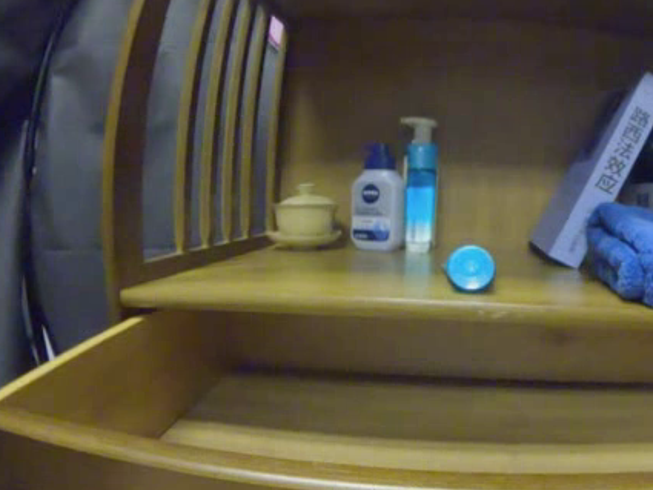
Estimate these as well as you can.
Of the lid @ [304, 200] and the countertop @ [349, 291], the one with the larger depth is the lid.
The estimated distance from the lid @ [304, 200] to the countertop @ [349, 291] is 11.0 inches.
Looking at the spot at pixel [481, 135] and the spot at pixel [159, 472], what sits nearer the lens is the spot at pixel [159, 472].
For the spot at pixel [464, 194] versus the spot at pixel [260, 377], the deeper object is the spot at pixel [464, 194].
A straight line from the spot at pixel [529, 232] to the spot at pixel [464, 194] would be 4.2 inches long.
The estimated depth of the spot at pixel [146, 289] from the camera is 15.1 inches.
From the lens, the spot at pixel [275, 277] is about 16.5 inches away.
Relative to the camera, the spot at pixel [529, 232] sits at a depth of 25.1 inches.
